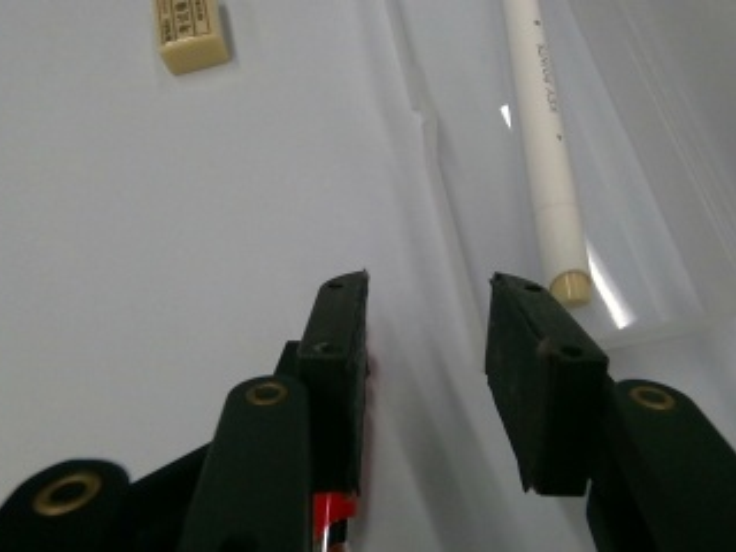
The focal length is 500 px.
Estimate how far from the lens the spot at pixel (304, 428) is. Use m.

0.062 meters

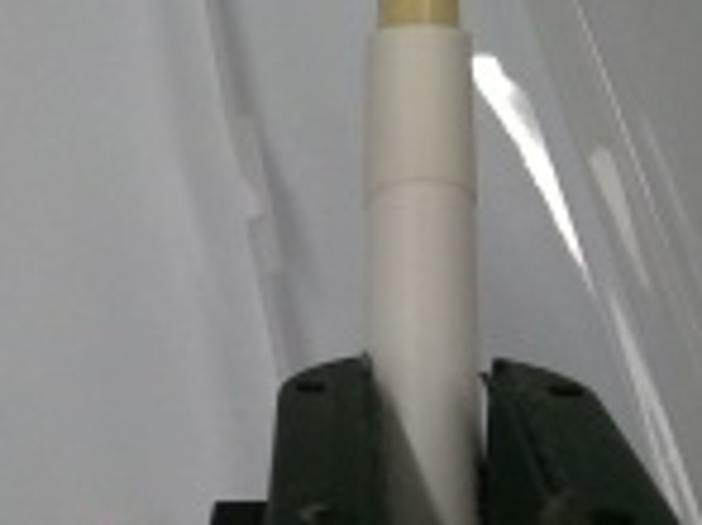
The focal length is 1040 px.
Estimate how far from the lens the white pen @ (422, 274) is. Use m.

0.092 meters

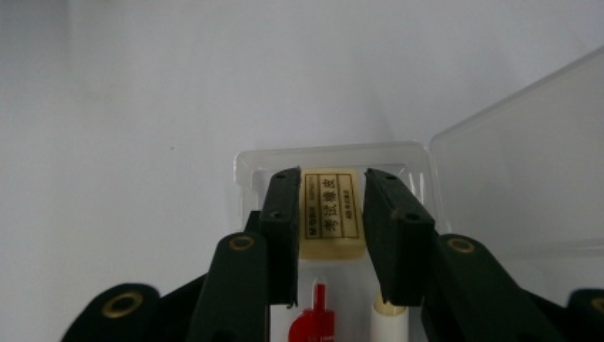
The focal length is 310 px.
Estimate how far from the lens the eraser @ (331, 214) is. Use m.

0.092 meters

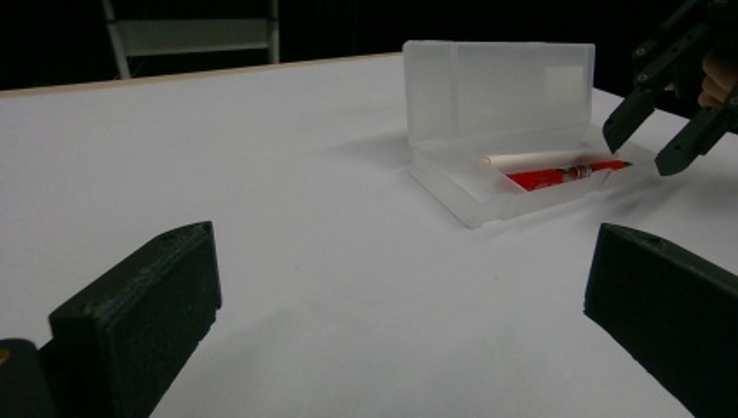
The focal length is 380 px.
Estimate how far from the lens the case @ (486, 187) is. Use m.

0.280 meters

